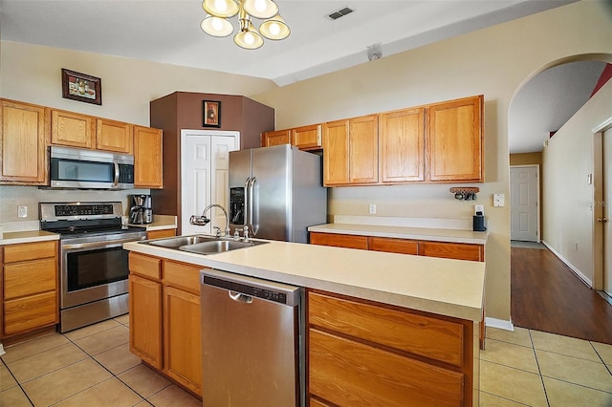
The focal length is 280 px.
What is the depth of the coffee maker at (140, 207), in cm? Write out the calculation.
Edge pixels: (140, 194), (140, 224)
Physical size ~ 39.5 cm
Size in pixels = 224 - 194 = 30 px
Distance = focal length * physical size / size in pixels = 280 * 39.5 / 30 = 368.7 cm
